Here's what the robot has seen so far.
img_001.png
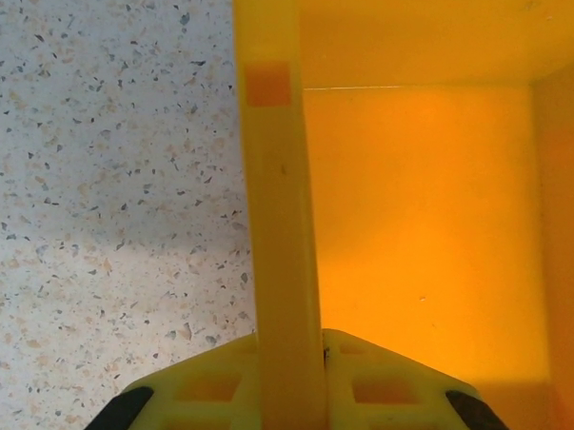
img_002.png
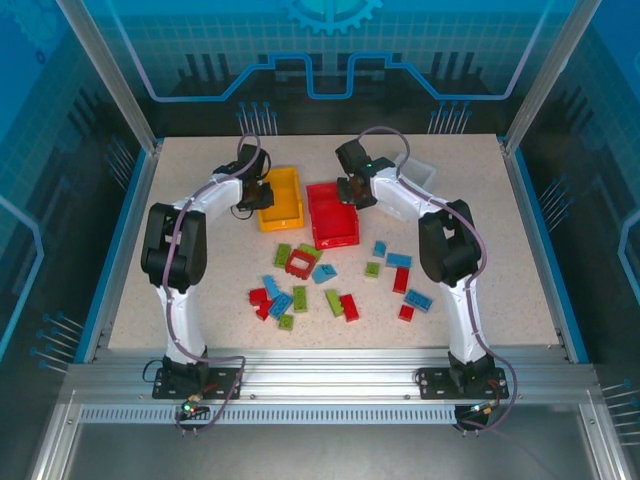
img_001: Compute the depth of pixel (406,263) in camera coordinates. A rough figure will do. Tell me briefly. It's 14 cm away.
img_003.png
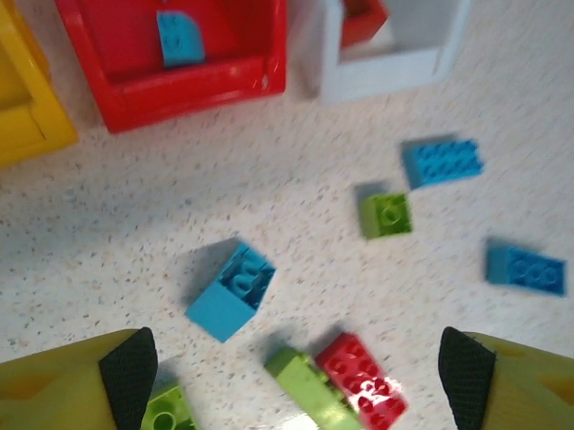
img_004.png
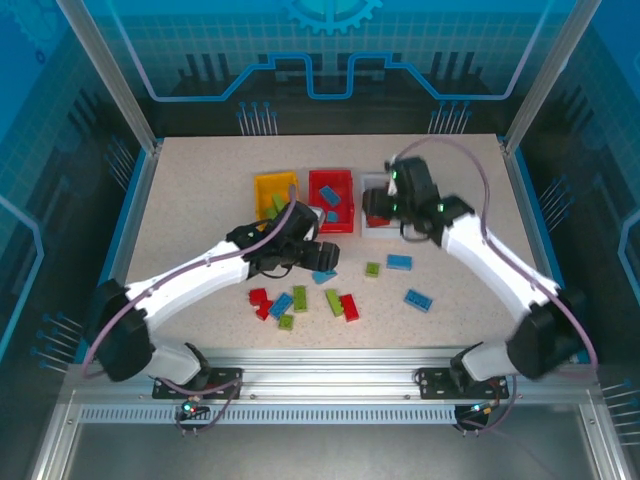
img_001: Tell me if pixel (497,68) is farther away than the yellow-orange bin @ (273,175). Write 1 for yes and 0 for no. 1
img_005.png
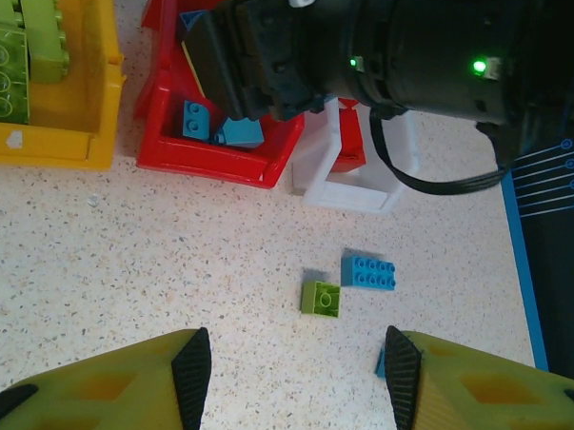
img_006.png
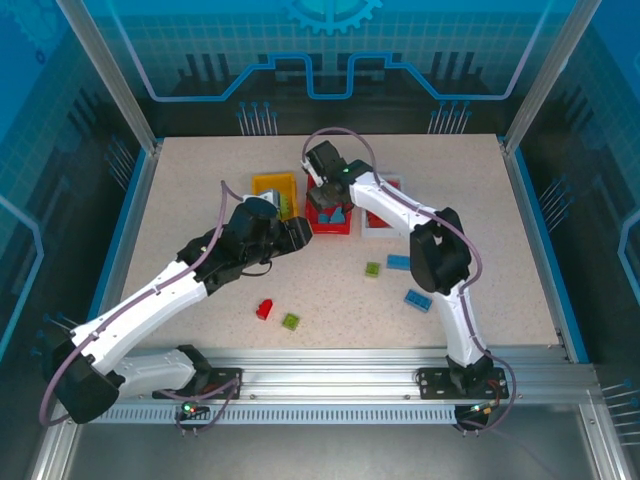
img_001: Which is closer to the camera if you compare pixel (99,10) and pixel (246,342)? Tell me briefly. Pixel (246,342), I think.
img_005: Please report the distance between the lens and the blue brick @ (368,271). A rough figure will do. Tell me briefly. Estimated at 40 cm.
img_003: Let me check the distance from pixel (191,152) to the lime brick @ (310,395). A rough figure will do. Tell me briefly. About 18 cm apart.
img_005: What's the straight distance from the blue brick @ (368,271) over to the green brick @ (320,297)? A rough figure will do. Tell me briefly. approx 8 cm
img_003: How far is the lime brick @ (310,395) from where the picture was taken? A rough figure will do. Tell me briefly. Close to 22 cm.
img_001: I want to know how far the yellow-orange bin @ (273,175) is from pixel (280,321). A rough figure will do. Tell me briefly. Estimated: 2 cm.
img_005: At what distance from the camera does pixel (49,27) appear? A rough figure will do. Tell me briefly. The depth is 26 cm.
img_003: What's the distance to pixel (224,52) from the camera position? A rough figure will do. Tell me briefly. Roughly 28 cm.
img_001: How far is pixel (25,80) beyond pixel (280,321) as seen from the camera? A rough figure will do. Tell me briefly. Pixel (25,80) sits 7 cm further back.
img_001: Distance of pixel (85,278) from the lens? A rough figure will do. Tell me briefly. Somewhere near 13 cm.
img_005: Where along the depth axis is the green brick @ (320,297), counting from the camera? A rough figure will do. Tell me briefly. Roughly 35 cm.
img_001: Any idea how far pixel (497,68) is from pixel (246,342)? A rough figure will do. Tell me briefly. I get 12 cm.
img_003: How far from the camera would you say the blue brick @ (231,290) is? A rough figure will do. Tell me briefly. It's roughly 23 cm from the lens.
